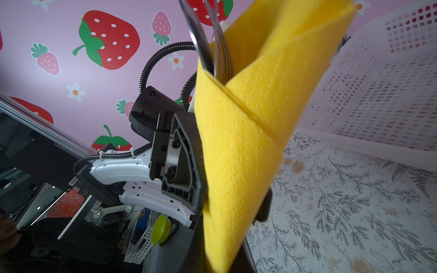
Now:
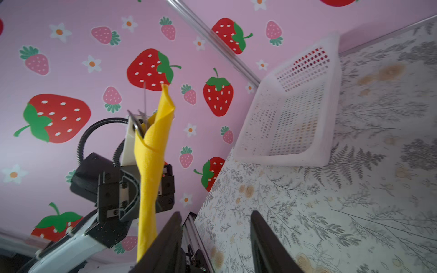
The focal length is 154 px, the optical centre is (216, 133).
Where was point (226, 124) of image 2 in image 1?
hidden
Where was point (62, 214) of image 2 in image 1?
[114, 137]
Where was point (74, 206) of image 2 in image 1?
[123, 133]
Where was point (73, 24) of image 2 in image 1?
out of view
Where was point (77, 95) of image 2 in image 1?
[126, 18]
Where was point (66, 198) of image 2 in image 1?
[117, 125]
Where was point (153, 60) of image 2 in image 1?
out of view
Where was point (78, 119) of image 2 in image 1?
[127, 46]
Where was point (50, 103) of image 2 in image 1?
[102, 23]
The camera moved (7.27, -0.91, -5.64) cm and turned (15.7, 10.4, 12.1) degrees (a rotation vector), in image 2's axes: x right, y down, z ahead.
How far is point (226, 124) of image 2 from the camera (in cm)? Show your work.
Match in image 1: hidden, so can't triangulate
Depth by eye ≈ 80.0 cm
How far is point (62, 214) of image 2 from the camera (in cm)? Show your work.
Match in image 1: (114, 137)
Lens distortion: small, but non-square pixels can throw off triangulation
Depth by eye ≈ 57.0 cm
